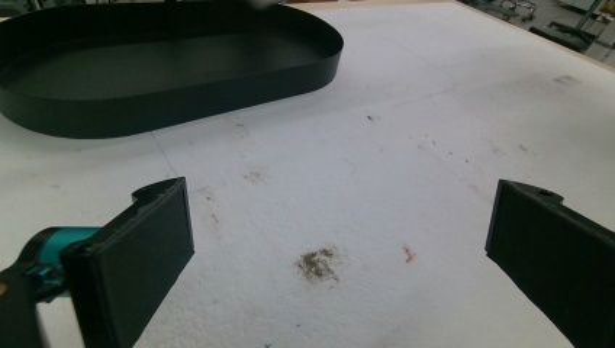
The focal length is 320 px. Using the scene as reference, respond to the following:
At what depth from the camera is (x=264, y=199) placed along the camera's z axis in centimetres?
19.7

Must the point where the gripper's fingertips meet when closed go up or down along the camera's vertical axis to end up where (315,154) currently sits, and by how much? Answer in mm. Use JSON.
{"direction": "up", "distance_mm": 22}

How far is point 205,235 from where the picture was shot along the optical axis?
172mm

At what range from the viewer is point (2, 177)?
177 mm

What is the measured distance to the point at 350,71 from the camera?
0.34 meters

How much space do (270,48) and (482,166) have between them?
0.804 feet

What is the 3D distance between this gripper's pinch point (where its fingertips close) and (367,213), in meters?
0.10

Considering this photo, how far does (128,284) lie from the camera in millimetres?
63

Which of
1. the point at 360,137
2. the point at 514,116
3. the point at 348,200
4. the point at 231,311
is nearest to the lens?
the point at 231,311

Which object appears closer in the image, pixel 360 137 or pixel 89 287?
pixel 89 287

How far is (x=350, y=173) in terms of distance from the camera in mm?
227

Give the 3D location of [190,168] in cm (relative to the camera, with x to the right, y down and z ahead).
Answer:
(-7.6, -0.3, 20.5)

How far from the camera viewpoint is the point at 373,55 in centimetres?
38.4

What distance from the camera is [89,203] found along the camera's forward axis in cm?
17.4

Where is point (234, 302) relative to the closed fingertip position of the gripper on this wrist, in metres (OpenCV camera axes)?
(-0.045, 0.054, 0.036)

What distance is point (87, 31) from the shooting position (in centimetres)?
28.6

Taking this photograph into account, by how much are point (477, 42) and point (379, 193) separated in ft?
1.35

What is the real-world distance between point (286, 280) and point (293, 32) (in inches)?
12.23

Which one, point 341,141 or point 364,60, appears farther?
point 364,60

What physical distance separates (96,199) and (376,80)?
277mm

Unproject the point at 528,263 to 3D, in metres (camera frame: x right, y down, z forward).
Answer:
(0.055, 0.022, 0.078)

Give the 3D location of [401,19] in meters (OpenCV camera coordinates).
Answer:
(0.150, -0.249, 0.504)

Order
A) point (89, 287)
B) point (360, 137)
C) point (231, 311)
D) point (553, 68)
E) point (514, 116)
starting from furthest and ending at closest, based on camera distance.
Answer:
point (553, 68), point (514, 116), point (360, 137), point (231, 311), point (89, 287)

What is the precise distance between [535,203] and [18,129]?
0.28m

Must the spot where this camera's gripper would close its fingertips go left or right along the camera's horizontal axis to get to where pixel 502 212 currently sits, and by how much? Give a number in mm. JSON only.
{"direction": "right", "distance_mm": 45}

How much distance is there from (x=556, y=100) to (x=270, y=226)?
0.40 m

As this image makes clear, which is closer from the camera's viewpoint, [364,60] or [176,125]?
[176,125]
